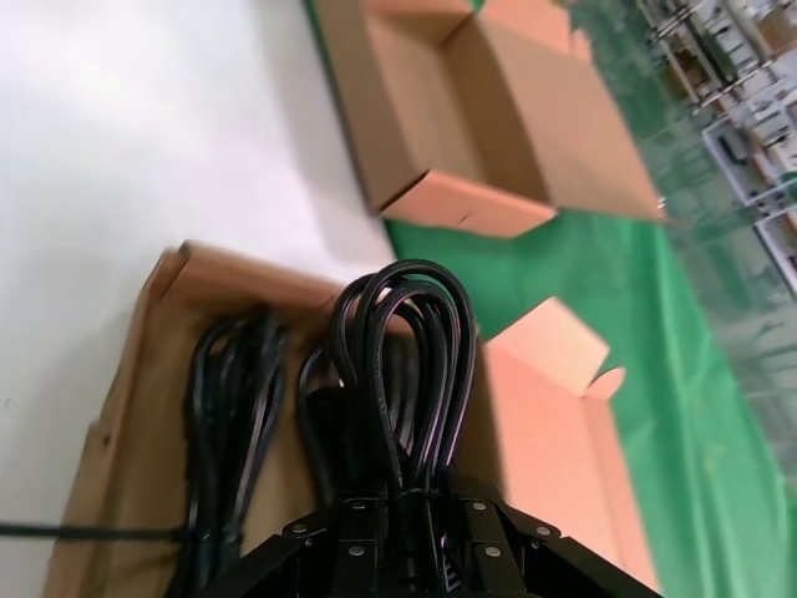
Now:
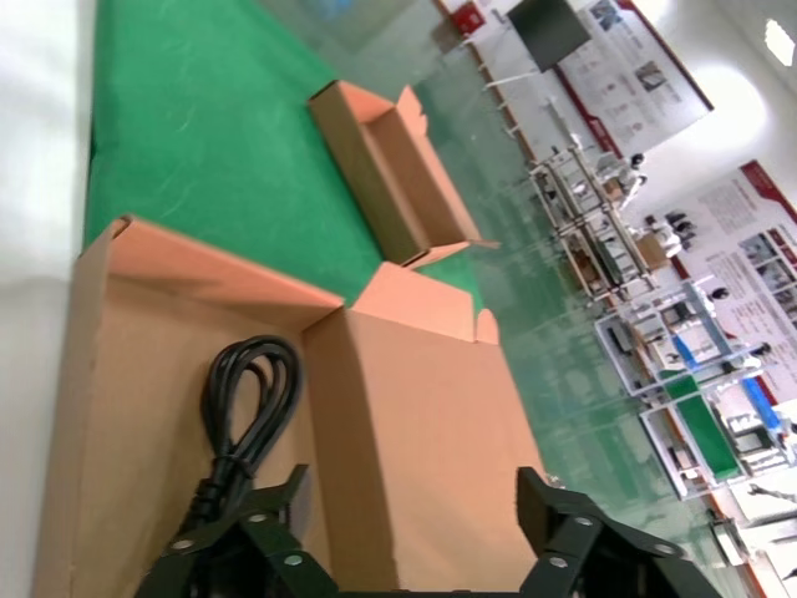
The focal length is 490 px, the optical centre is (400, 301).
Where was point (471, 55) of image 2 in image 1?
out of view
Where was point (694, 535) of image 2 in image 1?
out of view
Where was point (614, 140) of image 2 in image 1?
out of view
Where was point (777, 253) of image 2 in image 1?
out of view
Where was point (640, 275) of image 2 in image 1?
[761, 66]
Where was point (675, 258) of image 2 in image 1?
out of view
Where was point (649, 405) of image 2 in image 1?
[766, 214]
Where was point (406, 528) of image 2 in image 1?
[542, 150]
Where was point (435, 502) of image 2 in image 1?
[559, 143]
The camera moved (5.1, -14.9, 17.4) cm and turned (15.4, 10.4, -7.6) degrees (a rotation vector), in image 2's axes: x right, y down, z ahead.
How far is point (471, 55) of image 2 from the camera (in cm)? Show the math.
Match in image 1: out of view, so can't triangulate
Estimated depth ≈ 630.2 cm
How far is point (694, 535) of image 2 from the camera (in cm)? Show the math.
Match in image 1: out of view, so can't triangulate
Estimated depth ≈ 390.6 cm
